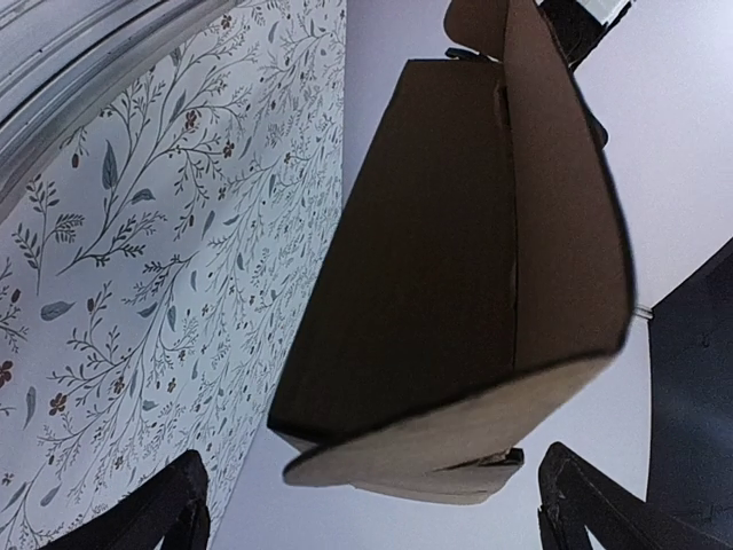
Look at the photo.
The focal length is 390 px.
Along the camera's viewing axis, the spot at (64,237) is 19.1 centimeters out.
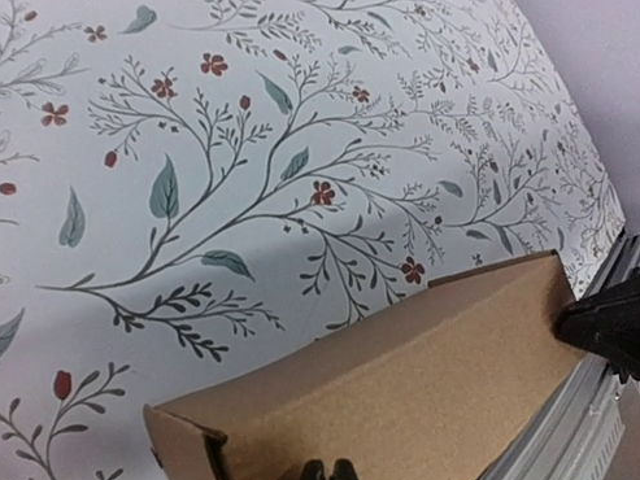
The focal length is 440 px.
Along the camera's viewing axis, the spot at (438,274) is 27.7 centimeters out.
